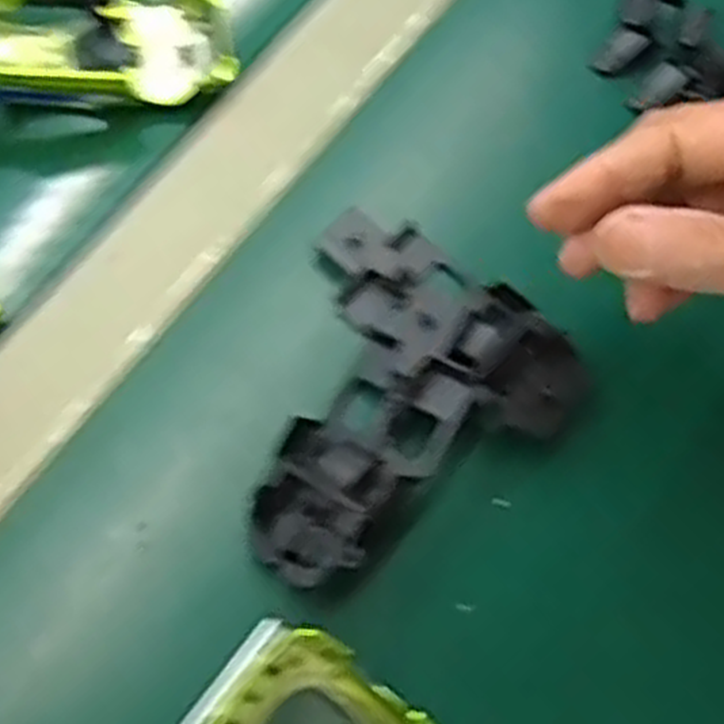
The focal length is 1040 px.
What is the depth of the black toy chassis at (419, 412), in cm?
34.8
